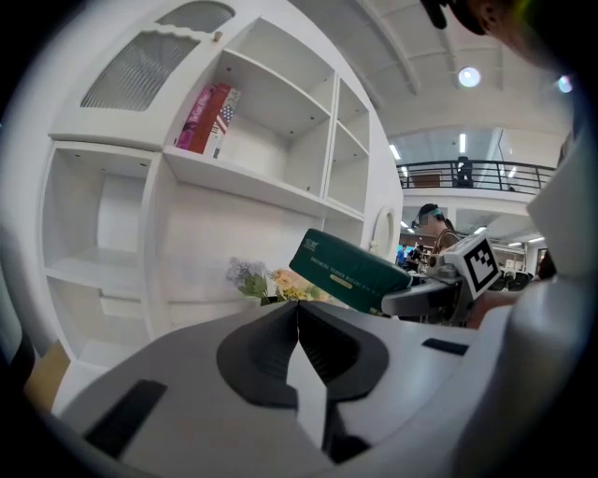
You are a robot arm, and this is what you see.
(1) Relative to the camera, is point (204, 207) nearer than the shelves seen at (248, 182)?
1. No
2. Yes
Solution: 1
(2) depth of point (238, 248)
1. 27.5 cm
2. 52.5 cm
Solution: 2
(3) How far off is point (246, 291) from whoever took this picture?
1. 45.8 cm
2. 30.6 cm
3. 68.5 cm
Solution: 1
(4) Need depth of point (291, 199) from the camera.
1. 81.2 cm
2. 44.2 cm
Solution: 2
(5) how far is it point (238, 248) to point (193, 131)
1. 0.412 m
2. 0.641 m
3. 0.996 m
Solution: 1
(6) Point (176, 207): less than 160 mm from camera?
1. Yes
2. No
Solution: 2
